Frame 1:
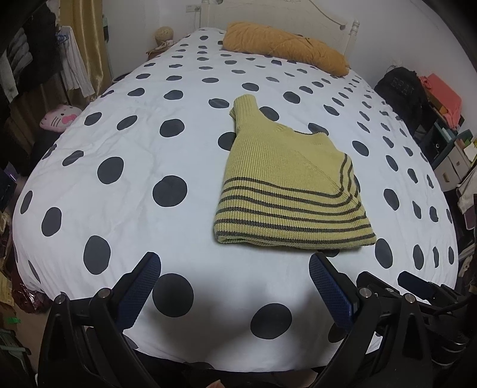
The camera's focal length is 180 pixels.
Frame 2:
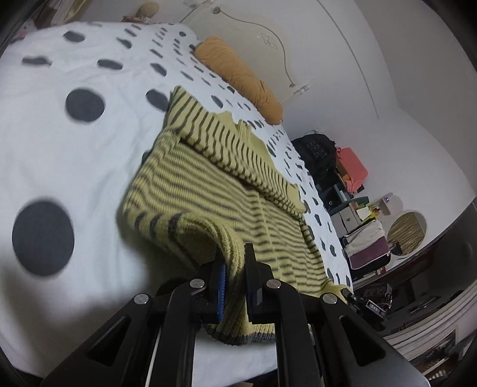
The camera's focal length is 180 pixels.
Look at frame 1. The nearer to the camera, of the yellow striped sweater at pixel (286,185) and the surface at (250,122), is the yellow striped sweater at pixel (286,185).
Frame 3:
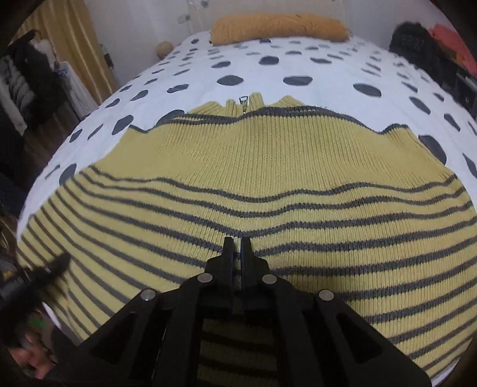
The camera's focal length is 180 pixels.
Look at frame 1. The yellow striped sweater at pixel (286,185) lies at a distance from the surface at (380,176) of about 327 mm.
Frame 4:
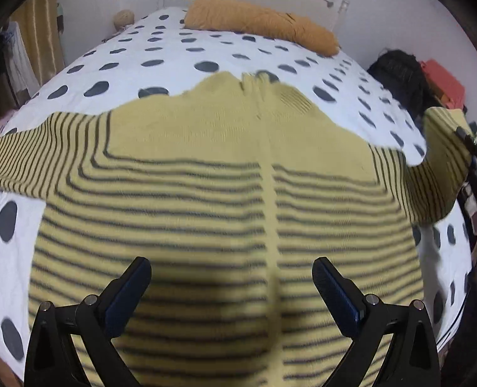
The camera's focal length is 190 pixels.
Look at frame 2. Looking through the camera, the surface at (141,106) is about 265 mm away.
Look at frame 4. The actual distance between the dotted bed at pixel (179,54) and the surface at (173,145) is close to 400 mm.
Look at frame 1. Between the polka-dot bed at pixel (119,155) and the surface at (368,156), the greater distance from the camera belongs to the surface at (368,156).
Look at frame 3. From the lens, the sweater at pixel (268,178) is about 160 mm away.
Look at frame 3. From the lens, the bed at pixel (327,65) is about 319 mm away.
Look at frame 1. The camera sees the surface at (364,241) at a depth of 227 mm.
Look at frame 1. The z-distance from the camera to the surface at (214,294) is 222 mm.
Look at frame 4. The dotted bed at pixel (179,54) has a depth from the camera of 425 mm.
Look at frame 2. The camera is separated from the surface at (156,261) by 167 mm.
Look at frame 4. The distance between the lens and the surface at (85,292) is 119 mm.
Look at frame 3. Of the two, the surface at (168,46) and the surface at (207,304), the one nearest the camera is the surface at (207,304).
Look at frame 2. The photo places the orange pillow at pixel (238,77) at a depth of 1009 mm.
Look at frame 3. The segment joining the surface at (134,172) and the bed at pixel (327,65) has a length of 465 mm.
